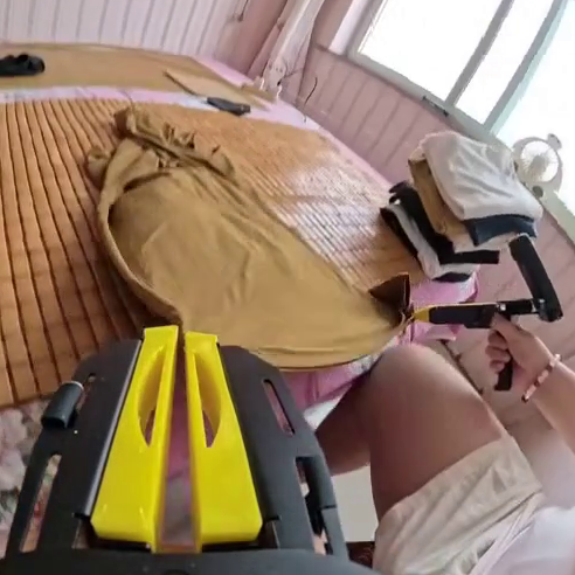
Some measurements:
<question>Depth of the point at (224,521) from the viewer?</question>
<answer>approx. 2.2 in</answer>
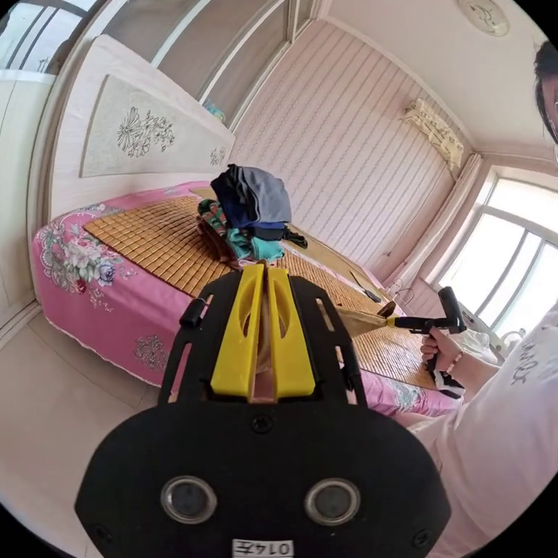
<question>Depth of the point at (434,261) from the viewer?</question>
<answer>approx. 90.5 in</answer>
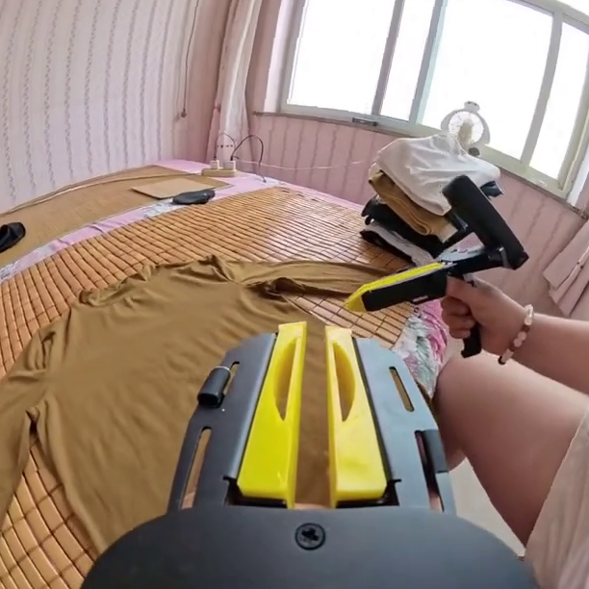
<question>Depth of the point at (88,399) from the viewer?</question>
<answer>approx. 12.2 in</answer>
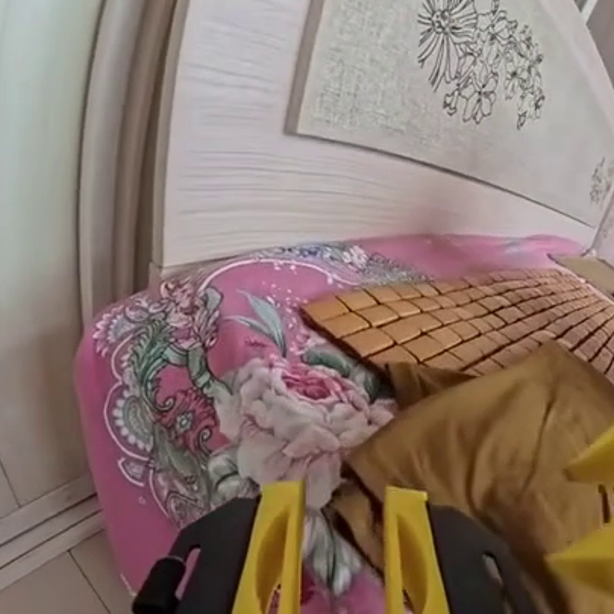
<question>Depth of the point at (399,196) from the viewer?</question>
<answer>approx. 21.6 in</answer>
